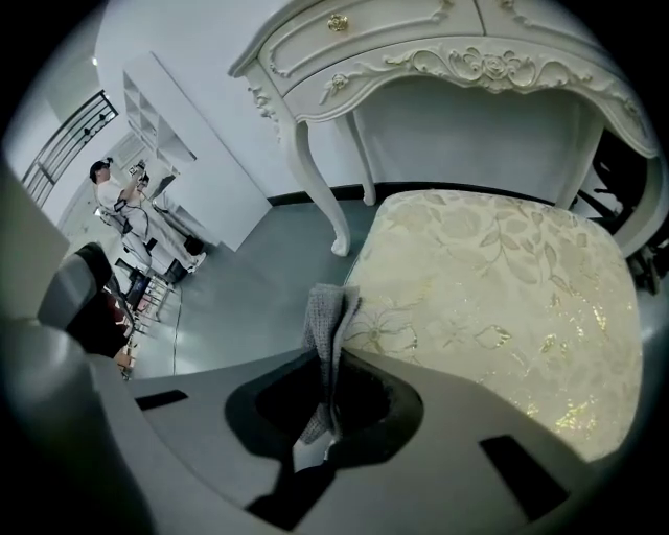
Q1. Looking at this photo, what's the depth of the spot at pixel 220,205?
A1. 108.0 centimeters

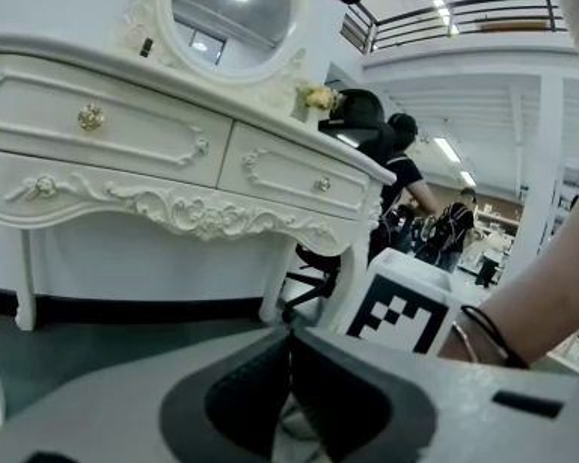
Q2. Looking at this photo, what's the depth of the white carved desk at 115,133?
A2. 24.6 centimeters

